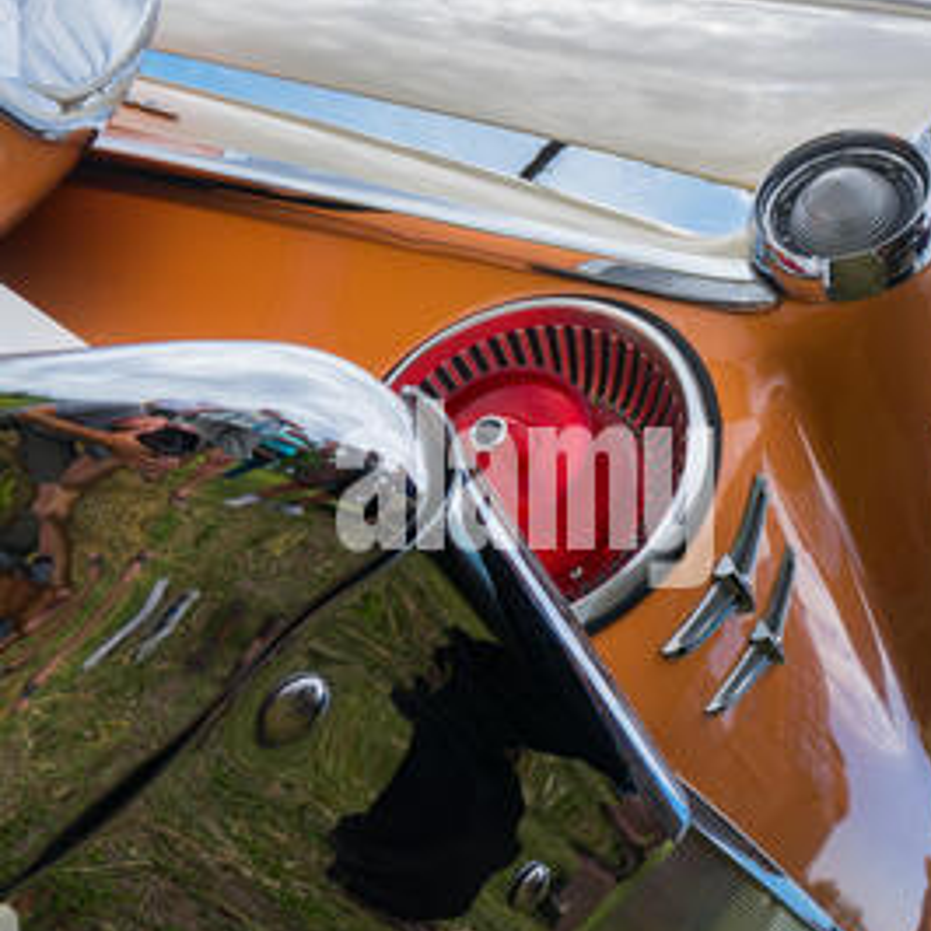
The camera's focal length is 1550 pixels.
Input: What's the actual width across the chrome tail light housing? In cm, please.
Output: 17.4 cm.
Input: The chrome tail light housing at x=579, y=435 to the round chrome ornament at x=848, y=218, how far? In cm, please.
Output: 21.1 cm.
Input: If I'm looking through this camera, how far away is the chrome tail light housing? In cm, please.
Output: 87.2 cm.
